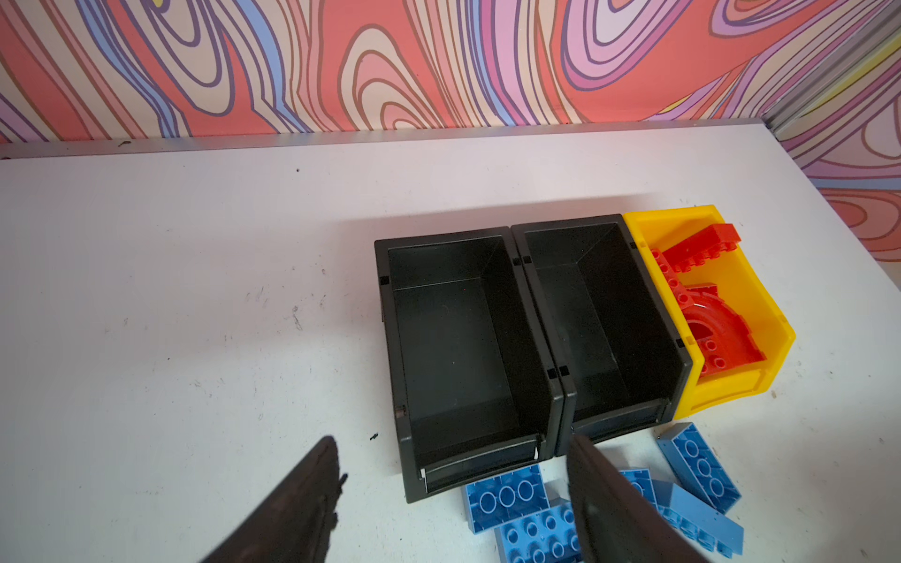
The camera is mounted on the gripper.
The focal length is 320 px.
To hold on to the blue brick at pixel (x=702, y=475) with a single half-width crop, which side should I cut away, left or right?
left
If air were blown at the yellow container at pixel (x=661, y=229) from the photo's middle outward, which way would the yellow container at pixel (x=661, y=229) be pushed, right or left?
right
